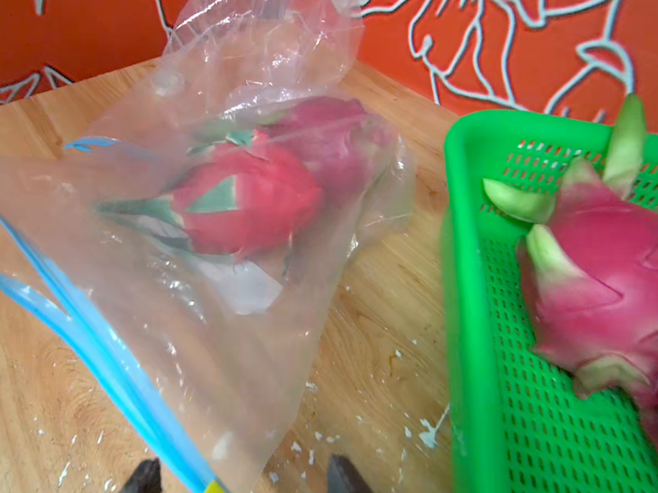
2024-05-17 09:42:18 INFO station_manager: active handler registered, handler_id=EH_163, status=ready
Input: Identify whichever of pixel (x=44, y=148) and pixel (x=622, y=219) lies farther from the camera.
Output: pixel (x=44, y=148)
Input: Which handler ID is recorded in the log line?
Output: EH_163
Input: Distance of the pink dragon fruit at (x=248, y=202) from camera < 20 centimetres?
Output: No.
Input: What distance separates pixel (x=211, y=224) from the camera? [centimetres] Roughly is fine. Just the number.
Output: 27
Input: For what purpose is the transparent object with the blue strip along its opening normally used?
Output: Storing and sealing items
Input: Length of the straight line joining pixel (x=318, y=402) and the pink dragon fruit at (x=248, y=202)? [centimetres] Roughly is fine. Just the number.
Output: 14
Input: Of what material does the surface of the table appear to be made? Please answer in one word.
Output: Wood
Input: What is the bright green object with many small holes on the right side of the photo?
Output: It is a perforated basket.
